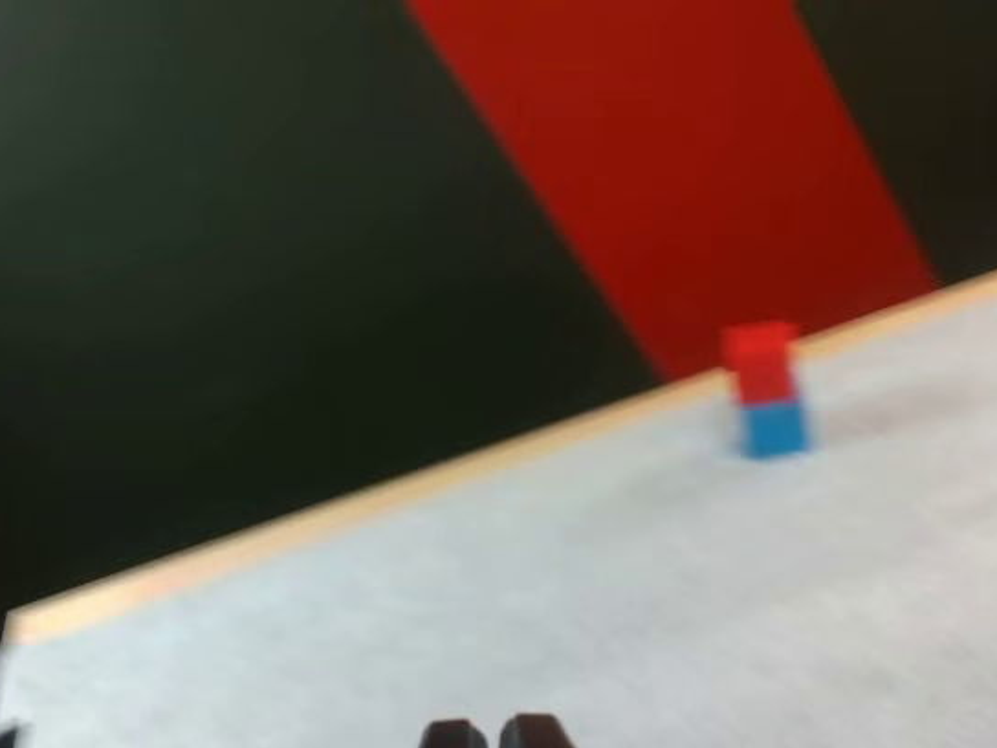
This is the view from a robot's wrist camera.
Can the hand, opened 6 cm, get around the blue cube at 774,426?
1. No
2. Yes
2. Yes
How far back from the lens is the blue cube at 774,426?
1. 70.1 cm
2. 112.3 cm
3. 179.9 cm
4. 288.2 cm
1. 70.1 cm
